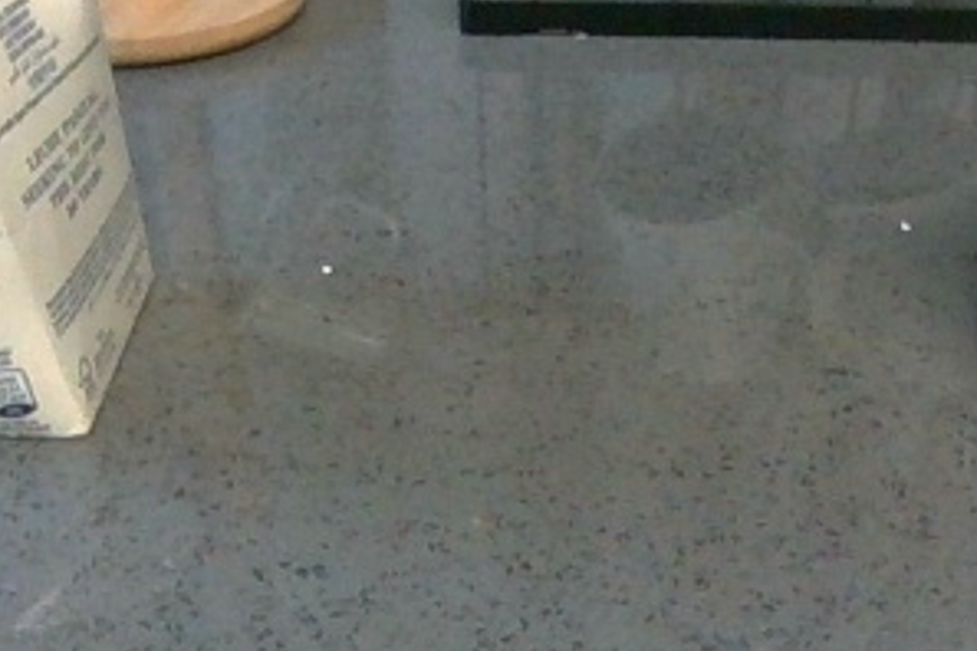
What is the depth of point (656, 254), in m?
0.37
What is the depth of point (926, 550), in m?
0.27
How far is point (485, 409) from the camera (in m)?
0.31
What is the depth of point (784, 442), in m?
0.30
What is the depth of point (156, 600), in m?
0.26
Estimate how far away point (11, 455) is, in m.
0.29
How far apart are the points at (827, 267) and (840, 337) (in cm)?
3.6
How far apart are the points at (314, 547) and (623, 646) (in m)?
0.07
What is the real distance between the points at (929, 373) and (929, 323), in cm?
2.3
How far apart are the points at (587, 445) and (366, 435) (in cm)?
5.1
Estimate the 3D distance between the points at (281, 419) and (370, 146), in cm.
14.6
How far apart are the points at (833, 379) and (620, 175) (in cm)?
11.8
